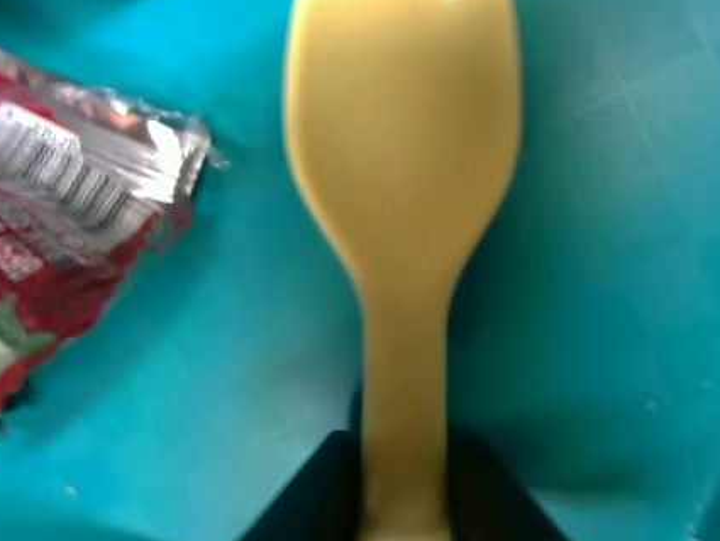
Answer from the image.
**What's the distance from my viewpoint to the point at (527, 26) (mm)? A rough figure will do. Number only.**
81

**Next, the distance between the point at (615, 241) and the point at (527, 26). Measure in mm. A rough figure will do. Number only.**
36

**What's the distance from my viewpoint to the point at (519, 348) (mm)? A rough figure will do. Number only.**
91

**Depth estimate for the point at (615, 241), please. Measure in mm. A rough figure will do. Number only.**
84

